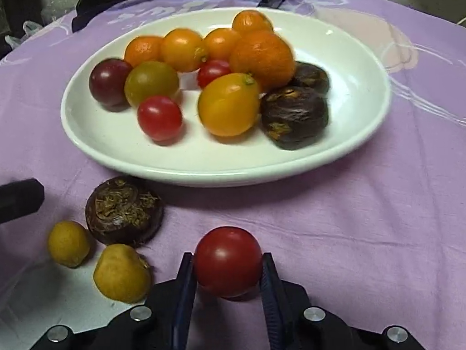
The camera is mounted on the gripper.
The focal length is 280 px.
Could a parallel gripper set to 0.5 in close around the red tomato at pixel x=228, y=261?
No
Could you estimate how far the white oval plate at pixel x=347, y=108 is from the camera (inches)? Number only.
7.2
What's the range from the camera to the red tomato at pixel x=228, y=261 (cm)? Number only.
10.1
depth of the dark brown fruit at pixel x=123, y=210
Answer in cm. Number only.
13.2
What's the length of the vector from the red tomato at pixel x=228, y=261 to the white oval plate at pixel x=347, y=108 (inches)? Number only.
5.8
